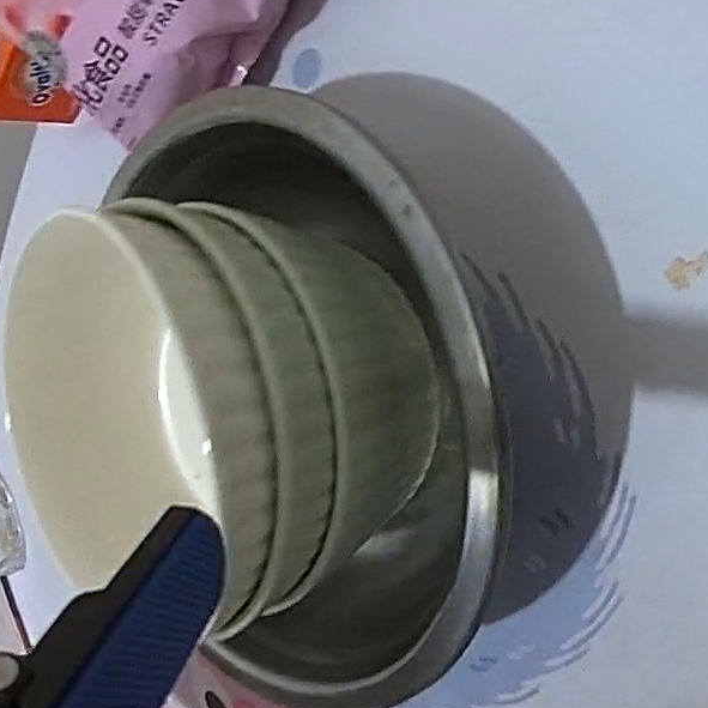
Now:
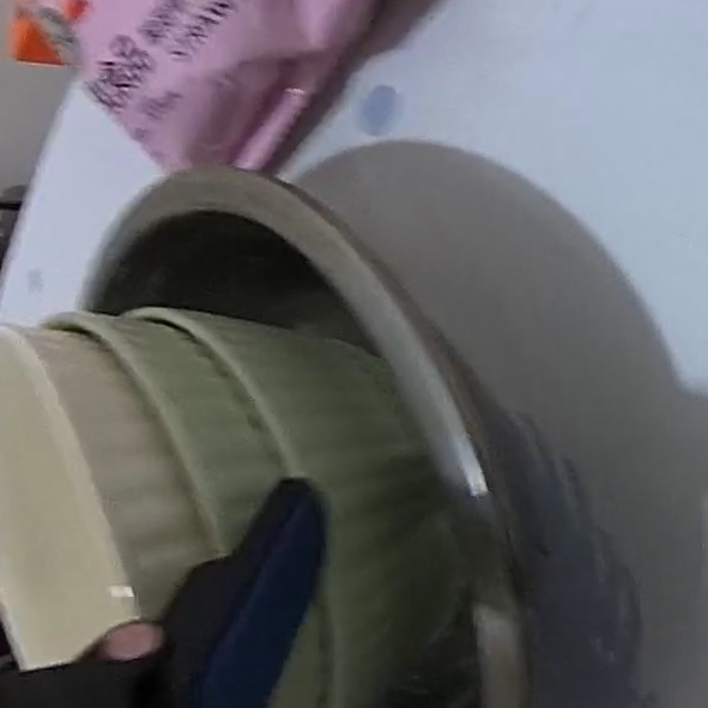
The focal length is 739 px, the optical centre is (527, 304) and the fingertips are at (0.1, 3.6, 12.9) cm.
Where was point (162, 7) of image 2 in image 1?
[136, 4]
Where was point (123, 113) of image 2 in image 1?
[103, 108]
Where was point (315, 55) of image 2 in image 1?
[253, 31]
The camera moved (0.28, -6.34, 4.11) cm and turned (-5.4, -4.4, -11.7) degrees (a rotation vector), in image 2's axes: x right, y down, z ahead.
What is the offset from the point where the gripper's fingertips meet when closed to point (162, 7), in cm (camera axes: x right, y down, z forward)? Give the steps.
Same point in image 1: (136, 4)
Lens distortion: too large to triangulate
Depth by eye ≈ 15.5 cm
Right of the camera ≈ -9.0 cm
Down from the camera ≈ -7.3 cm
From the fingertips = (right, down, depth) - fingertips = (-9.0, -7.3, 15.5) - (0.1, 3.6, 12.9) = (-9.1, -10.9, 2.6) cm
Would the fingertips close on that exact spot? no
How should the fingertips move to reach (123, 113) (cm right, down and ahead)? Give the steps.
Same point in image 1: (103, 108)
Lens distortion: too large to triangulate
Depth by eye ≈ 18.5 cm
Right of the camera ≈ -11.6 cm
Down from the camera ≈ -5.5 cm
From the fingertips = (right, down, depth) - fingertips = (-11.6, -5.5, 18.5) - (0.1, 3.6, 12.9) = (-11.7, -9.1, 5.6) cm
Would the fingertips close on that exact spot? no
